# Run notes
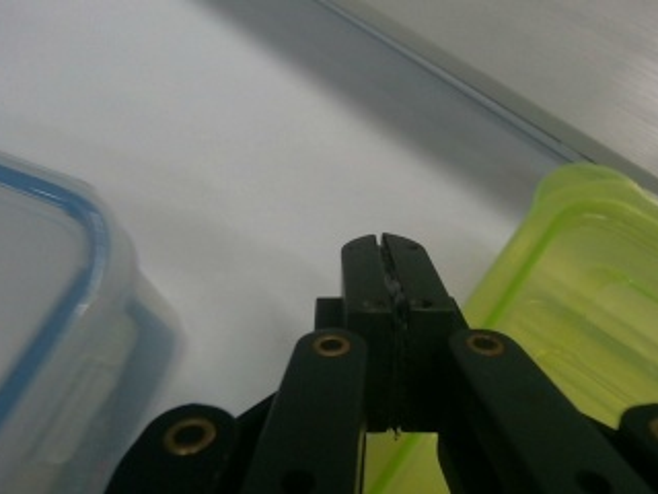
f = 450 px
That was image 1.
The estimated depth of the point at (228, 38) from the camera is 0.222 m.
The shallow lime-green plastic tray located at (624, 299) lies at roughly 0.154 m from the camera.
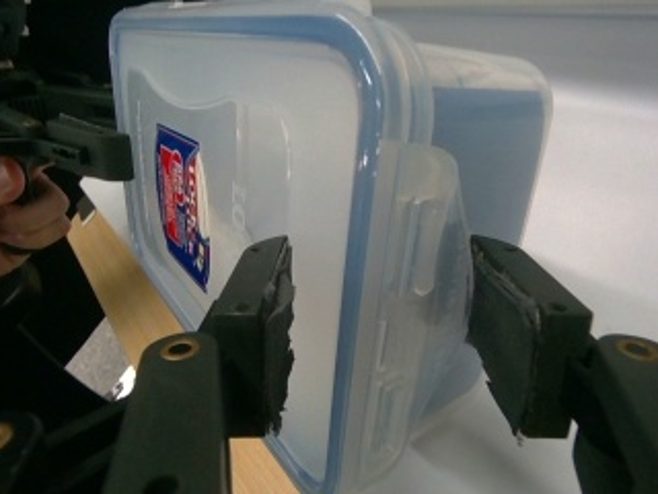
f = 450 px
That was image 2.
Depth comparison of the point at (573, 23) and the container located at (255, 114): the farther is the point at (573, 23).
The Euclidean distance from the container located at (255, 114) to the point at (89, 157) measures 0.127 m.
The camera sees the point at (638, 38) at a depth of 0.193 m.
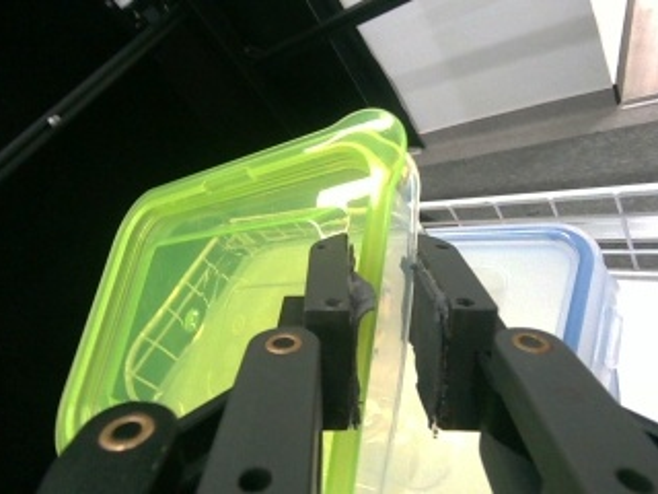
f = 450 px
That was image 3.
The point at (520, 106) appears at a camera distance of 1.693 m.
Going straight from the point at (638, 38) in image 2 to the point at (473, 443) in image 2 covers 0.187 m.
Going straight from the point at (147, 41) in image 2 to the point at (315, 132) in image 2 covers 0.145 m.
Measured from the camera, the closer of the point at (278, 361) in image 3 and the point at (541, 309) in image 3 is the point at (278, 361) in image 3.
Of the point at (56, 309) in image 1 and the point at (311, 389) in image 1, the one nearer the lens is the point at (311, 389) in image 1.
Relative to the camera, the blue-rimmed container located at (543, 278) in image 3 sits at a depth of 0.151 m.
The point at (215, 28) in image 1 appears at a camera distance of 0.226 m.
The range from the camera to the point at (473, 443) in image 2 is 0.155 m.
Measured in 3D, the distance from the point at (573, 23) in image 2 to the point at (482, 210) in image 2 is 0.163 m.
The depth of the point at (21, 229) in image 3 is 0.990 m.
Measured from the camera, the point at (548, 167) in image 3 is 1.507 m away.
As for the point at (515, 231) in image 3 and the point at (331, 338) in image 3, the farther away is the point at (515, 231) in image 3.
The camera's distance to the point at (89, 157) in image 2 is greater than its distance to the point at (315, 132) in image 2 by 0.118 m.
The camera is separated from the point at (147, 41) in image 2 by 0.197 m.
